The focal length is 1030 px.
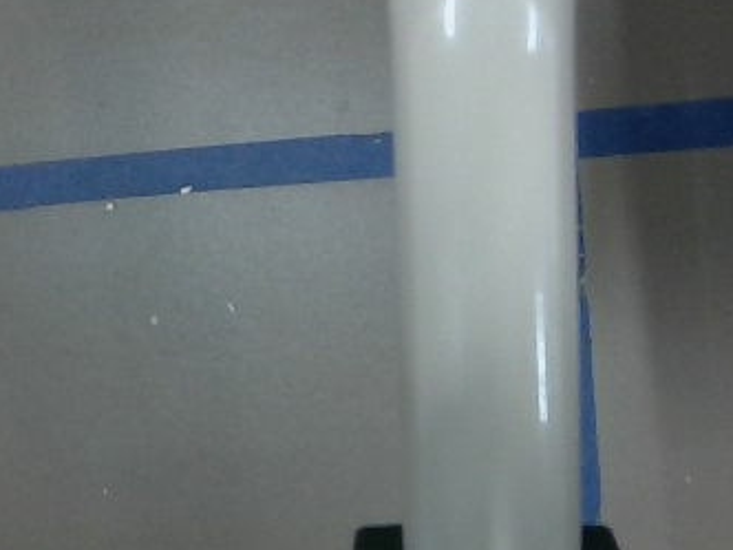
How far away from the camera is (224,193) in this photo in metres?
0.23

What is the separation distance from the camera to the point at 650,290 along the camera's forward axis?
0.21 metres

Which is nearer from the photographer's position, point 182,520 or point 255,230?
point 255,230

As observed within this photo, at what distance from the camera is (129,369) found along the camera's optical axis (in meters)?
0.24

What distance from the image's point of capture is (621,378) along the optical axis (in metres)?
0.22

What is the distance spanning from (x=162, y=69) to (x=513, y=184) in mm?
119

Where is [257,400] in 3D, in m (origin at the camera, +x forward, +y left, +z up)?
(0.241, 0.025, -0.029)

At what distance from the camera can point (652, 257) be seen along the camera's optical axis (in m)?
0.21

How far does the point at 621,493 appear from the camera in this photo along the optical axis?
0.763ft

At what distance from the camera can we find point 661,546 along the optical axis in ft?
0.77

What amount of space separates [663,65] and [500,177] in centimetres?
9.3

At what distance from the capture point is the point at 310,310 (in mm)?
231

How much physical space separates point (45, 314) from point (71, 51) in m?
0.06

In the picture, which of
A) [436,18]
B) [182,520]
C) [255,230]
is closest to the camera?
[436,18]

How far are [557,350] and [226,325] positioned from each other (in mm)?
124

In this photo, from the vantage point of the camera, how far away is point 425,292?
12.6 centimetres

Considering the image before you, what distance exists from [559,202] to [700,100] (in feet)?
0.30

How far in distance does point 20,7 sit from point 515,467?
0.15 m

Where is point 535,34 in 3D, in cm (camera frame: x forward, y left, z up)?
(11.9, -2.0, 2.8)

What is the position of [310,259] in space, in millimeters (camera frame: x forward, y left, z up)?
(226, 12, 3)

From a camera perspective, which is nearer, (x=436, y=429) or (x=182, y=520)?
(x=436, y=429)

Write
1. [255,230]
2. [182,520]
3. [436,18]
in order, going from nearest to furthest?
[436,18] → [255,230] → [182,520]
